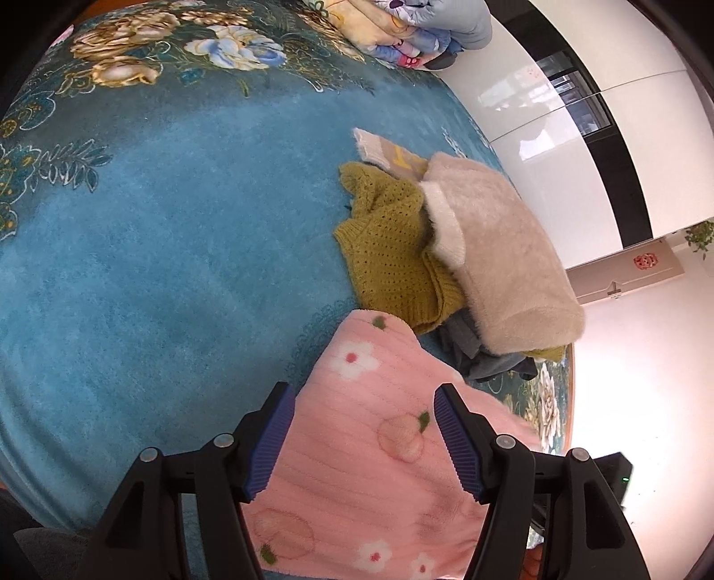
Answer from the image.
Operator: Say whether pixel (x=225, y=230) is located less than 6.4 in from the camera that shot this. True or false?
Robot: False
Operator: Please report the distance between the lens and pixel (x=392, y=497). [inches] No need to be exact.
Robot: 7 in
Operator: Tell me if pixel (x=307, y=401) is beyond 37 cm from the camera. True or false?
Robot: False
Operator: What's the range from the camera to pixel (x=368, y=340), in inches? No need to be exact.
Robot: 8 in
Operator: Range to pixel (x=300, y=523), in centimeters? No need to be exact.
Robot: 14 cm
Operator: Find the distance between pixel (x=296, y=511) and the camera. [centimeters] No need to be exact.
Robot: 14 cm
